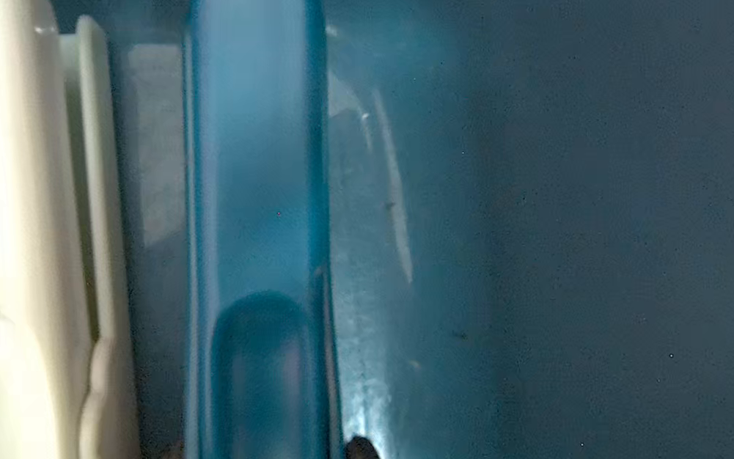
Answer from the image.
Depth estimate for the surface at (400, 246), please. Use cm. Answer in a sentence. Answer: The surface at (400, 246) appears at a camera distance of 11.5 cm.
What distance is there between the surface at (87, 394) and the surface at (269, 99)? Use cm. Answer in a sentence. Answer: The distance of the surface at (87, 394) from the surface at (269, 99) is about 5.4 cm.
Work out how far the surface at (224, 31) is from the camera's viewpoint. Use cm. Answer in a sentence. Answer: The distance between the lens and the surface at (224, 31) is 7.5 cm.
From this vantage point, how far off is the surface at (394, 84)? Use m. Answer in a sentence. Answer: The depth of the surface at (394, 84) is 0.111 m.
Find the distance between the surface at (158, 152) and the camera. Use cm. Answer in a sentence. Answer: The surface at (158, 152) is at a depth of 10.0 cm.
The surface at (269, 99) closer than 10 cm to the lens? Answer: Yep
